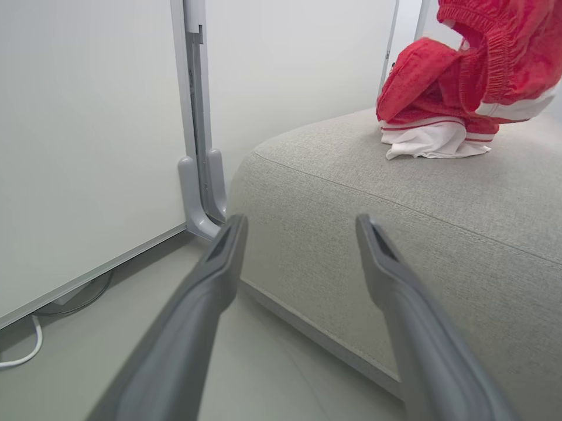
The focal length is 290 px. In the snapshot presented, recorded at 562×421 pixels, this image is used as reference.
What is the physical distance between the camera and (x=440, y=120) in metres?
0.351

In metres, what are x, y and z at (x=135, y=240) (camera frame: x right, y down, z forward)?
(-0.297, 0.061, 0.621)

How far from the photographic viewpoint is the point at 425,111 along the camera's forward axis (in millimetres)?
353

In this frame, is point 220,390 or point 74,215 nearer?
point 220,390

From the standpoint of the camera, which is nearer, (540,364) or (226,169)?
(540,364)

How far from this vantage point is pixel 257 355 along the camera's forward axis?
505 mm

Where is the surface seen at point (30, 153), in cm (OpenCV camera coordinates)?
(-35.7, -8.2, 42.9)

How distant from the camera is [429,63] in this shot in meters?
0.303

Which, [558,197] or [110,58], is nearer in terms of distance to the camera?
[558,197]

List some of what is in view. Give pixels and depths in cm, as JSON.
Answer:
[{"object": "seat", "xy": [463, 245], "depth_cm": 25.8}]

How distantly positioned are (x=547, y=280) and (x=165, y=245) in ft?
2.438

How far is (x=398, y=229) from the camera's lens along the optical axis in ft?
0.957

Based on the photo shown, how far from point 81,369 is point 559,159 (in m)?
0.805

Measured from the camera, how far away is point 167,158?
0.612 metres

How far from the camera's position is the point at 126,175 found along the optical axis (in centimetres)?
55.6

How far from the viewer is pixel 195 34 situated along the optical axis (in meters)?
0.559

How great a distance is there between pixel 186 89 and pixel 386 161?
444 millimetres

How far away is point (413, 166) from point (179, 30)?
0.491 meters
